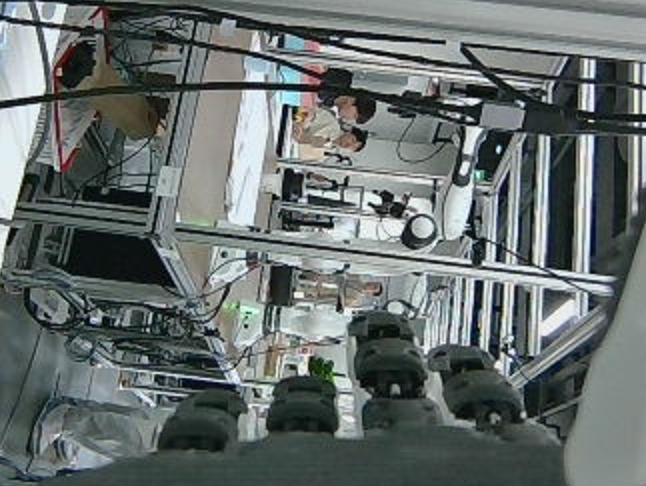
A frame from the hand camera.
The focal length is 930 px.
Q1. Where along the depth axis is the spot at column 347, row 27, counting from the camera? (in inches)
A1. 19.7 in.

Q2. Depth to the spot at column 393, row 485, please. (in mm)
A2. 89 mm, roughly.

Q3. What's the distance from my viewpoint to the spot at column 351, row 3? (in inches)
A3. Close to 19.2 in.

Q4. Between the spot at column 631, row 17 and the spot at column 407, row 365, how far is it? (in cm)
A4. Around 36.2 cm.

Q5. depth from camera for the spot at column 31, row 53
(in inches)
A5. It's roughly 45.0 in from the lens.

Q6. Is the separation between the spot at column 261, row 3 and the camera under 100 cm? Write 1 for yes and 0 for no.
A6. 1

